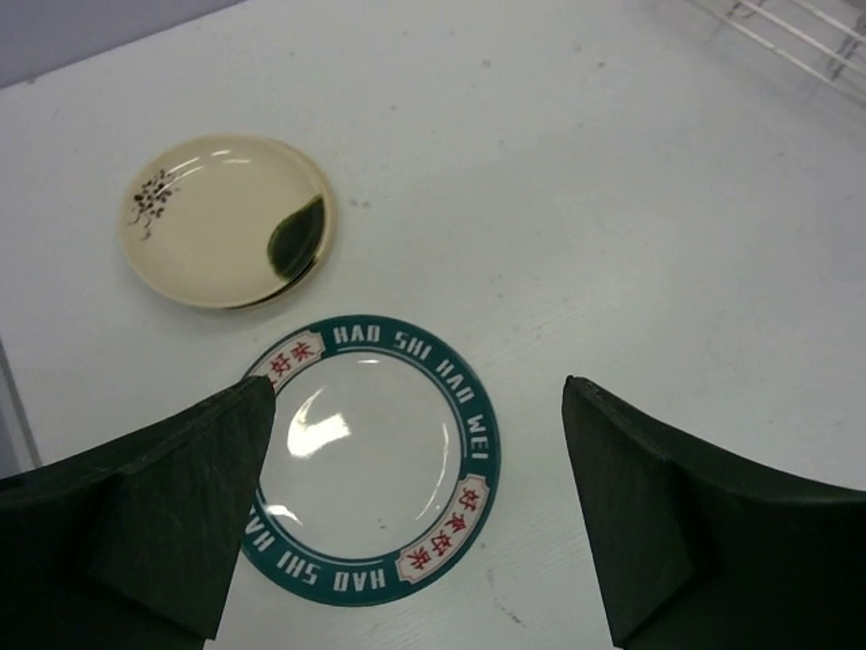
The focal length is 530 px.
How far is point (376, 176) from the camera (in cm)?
44.9
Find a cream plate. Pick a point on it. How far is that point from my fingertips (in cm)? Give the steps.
Where the fingertips would meet: pixel (415, 390), depth ≈ 14.9 cm
Cream plate: pixel (223, 221), depth ≈ 41.4 cm
Ahead = object depth - fingertip depth = 41.4 - 14.9 = 26.5 cm
Right of the fingertips ≈ -16.1 cm
Down from the fingertips ≈ -10.3 cm
Straight-line distance = √(ahead² + right² + down²) = √(26.5² + (-16.1)² + (-10.3)²) = 32.7 cm
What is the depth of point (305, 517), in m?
0.382
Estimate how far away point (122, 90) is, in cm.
46.1
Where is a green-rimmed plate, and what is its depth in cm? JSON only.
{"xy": [372, 461], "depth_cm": 39.3}
